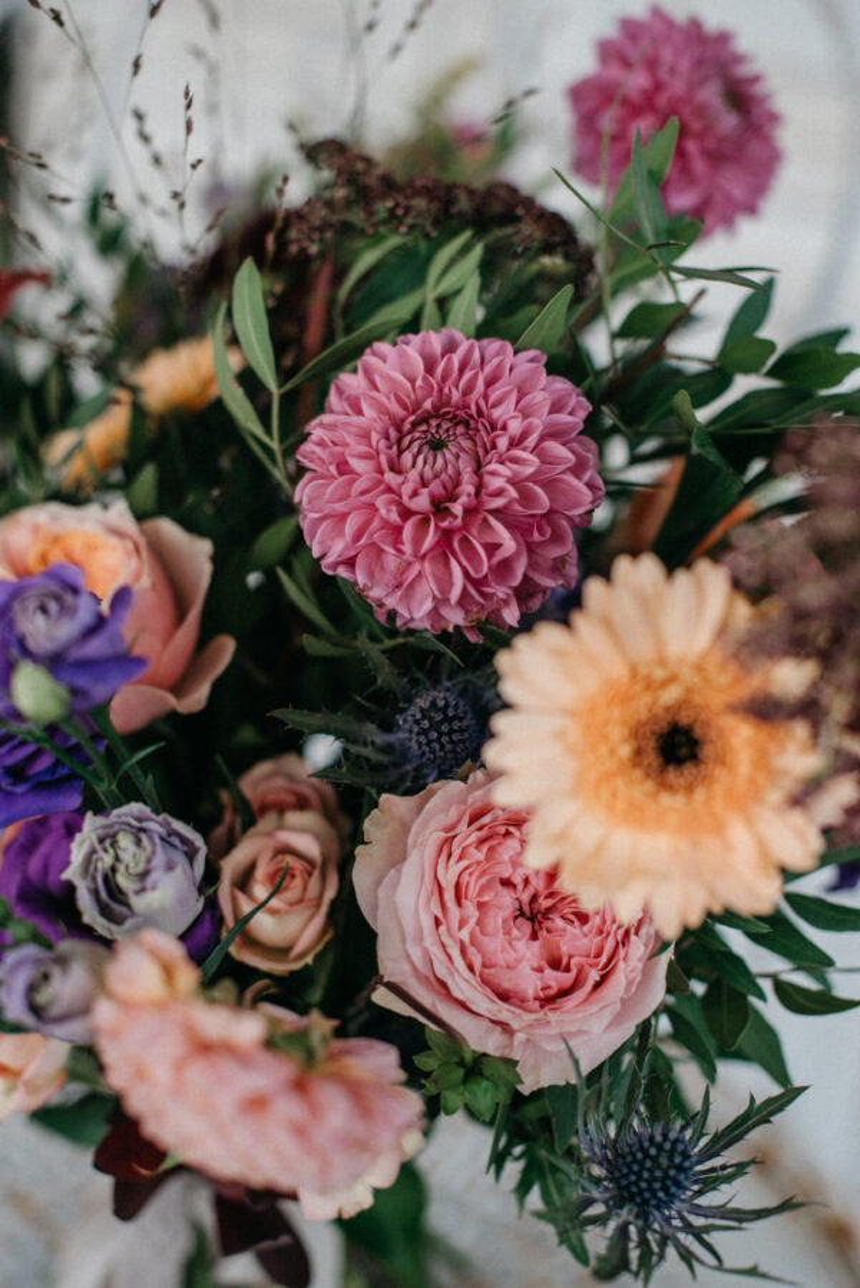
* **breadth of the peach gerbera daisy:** 9.0 centimeters.
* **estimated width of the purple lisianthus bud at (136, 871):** 3.8 centimeters.
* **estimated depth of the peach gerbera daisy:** 30.5 centimeters.
